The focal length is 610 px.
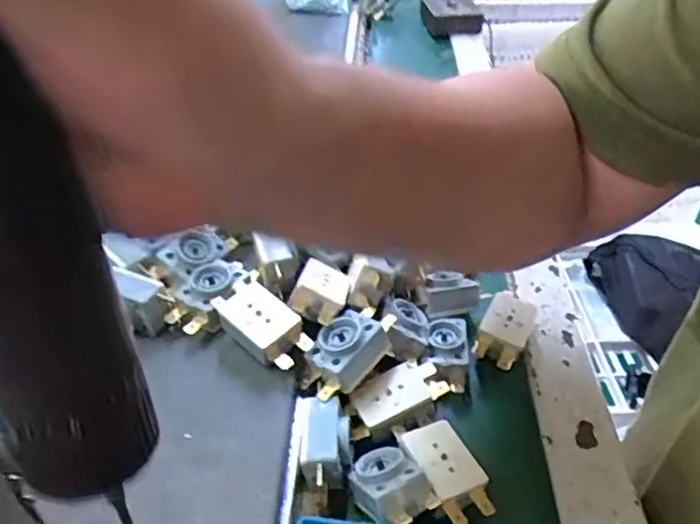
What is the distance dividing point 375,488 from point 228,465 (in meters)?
0.067

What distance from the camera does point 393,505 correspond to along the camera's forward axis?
265 mm

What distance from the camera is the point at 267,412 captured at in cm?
29.6

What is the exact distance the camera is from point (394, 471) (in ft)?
0.904

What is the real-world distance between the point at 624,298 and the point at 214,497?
51.9 centimetres

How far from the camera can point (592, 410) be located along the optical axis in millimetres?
332

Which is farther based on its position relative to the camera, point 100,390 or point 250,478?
point 250,478

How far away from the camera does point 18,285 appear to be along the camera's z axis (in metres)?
0.133

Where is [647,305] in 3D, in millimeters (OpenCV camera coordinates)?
(308, 45, 629)

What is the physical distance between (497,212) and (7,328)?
6.91 inches

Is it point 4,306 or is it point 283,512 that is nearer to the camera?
point 4,306

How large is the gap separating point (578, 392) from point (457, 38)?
1.807 feet

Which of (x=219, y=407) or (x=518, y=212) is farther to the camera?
(x=219, y=407)

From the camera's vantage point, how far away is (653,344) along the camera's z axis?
648 mm

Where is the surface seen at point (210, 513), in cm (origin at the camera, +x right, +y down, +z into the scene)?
(-5.9, 10.6, 25.6)

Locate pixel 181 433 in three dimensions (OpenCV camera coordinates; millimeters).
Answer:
(-80, 81, 287)

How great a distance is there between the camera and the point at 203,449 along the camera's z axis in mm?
281

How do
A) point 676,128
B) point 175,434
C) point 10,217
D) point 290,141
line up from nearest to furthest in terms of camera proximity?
1. point 10,217
2. point 290,141
3. point 676,128
4. point 175,434

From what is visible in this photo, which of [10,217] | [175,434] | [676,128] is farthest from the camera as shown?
[175,434]

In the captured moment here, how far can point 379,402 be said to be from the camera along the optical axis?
314 mm

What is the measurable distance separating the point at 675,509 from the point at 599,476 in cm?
3.5

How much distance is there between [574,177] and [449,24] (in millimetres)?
570

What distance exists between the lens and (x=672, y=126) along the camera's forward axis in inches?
9.78
